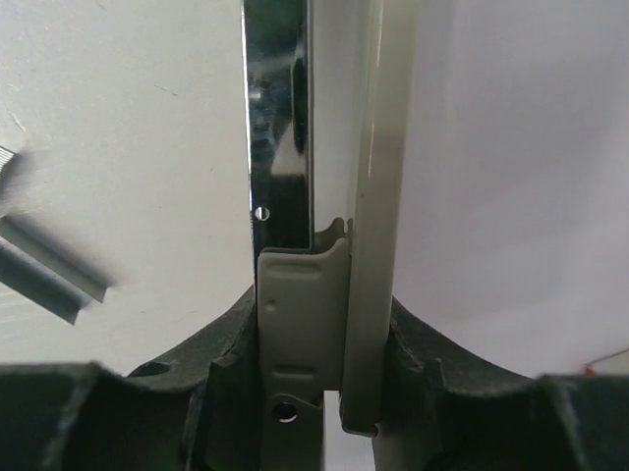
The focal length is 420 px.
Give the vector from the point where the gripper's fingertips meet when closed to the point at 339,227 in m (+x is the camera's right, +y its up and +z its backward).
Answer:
(0.005, 0.019, 0.047)

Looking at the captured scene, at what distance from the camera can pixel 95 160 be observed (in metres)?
0.116

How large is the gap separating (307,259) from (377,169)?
0.028 meters

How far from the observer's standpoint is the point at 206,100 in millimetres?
116

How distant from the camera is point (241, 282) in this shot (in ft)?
0.487

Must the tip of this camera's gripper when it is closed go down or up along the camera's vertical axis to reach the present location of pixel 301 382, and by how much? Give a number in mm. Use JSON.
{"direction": "down", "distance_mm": 18}

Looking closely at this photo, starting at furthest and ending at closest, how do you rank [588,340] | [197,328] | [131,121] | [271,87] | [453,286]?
[588,340] → [453,286] → [197,328] → [131,121] → [271,87]

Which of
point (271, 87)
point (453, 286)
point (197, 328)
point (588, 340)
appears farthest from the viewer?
point (588, 340)

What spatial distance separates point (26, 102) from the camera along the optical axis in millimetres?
105

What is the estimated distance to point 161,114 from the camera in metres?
0.114

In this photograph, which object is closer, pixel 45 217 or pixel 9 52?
pixel 9 52

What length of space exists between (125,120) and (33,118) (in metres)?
0.021

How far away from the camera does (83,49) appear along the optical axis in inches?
4.04

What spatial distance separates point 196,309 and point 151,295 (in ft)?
0.052

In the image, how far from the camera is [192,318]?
0.495ft

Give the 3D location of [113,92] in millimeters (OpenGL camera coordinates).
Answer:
(-52, 37, -109)

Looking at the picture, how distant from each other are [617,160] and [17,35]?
0.202m

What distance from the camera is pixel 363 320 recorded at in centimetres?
9.1

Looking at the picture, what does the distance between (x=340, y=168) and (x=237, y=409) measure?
3.16 inches

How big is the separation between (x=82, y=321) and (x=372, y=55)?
125 millimetres

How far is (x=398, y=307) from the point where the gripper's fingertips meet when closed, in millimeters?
45

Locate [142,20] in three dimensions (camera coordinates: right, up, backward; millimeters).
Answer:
(-41, 52, -102)

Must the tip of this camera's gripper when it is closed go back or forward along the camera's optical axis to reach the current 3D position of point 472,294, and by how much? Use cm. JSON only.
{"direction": "forward", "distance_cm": 3.3}

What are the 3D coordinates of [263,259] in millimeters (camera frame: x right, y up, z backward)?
(-12, -6, -98)

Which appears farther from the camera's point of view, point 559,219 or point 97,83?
point 559,219

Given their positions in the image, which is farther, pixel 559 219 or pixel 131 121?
pixel 559 219

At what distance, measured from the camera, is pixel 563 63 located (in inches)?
5.39
